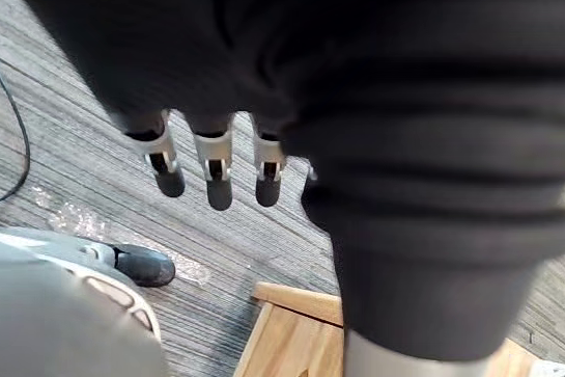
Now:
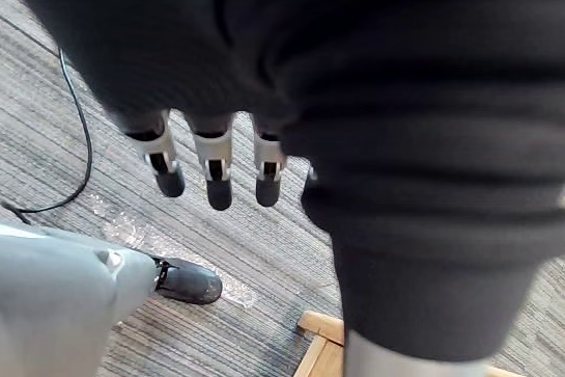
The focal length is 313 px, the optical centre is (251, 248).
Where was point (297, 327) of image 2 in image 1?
[251, 298]
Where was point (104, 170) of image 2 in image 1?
[43, 162]
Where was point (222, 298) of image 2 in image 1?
[177, 278]
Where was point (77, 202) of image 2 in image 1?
[18, 195]
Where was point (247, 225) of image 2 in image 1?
[194, 207]
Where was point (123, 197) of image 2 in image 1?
[66, 187]
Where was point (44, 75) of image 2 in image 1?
out of view
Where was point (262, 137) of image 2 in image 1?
on the gripper
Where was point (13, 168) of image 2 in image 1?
out of view
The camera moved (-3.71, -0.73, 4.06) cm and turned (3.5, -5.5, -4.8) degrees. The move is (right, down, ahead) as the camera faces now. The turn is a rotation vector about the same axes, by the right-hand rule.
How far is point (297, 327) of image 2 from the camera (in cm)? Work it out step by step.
Same point in image 1: (251, 298)
Lens distortion: small
With the camera's turn undone = (251, 298) rotated by (-3.5, 5.5, 4.8) degrees = (276, 319)
Disparity in x = 276 - 297 = -21 px
Pixels from centre = 276 - 251 = 25 px
Depth = (focal length * move right - pixels from centre * move ahead) / disparity = (313 * (-3.71) - 25 * 4.06) / (-21) = (-1161.23 - 101.5) / (-21) = -1262.73 / (-21) = 60.1 cm
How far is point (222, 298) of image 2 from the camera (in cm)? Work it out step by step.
Same point in image 1: (177, 278)
Lens distortion: small
With the camera's turn undone = (177, 278) rotated by (-3.5, 5.5, 4.8) degrees = (205, 292)
Disparity in x = 205 - 222 = -17 px
Pixels from centre = 205 - 251 = -46 px
Depth = (focal length * move right - pixels from centre * move ahead) / disparity = (313 * (-3.71) - (-46) * 4.06) / (-17) = (-1161.23 - (-186.76)) / (-17) = -974.47 / (-17) = 57.3 cm
